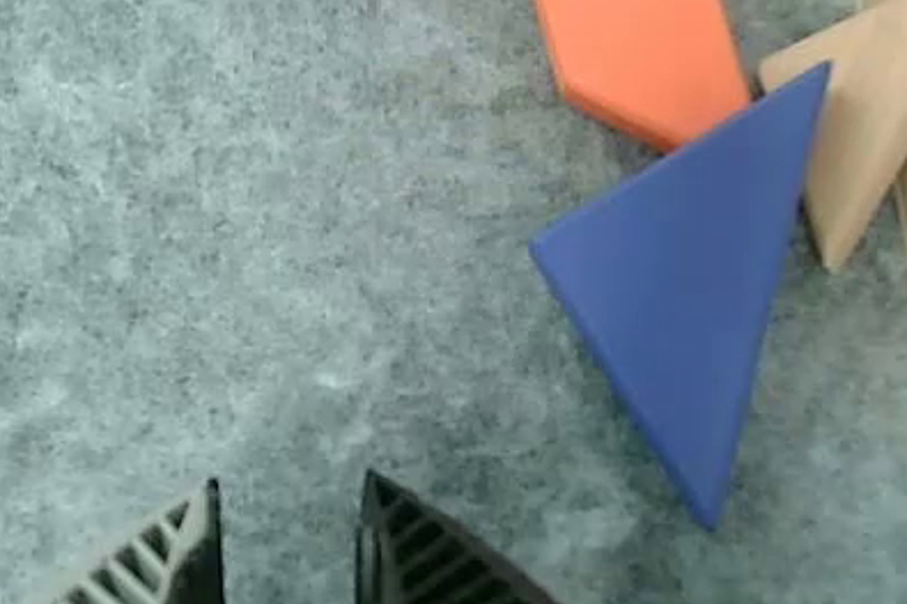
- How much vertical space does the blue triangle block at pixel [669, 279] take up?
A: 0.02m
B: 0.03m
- A: 0.02m
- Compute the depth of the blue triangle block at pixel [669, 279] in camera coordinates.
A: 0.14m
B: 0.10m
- A: 0.14m
